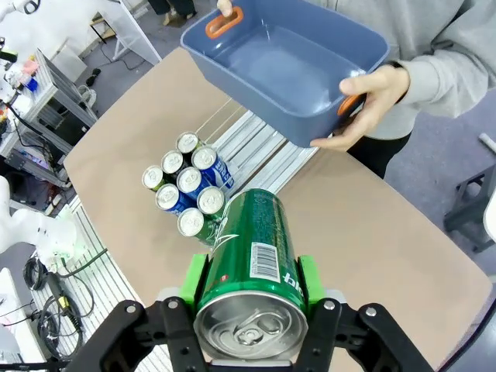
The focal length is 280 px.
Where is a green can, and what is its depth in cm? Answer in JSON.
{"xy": [194, 224], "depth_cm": 49.2}
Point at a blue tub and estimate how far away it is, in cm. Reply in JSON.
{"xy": [280, 56], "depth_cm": 44.0}
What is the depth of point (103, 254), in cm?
82.8
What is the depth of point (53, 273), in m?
0.809
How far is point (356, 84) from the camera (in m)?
0.256
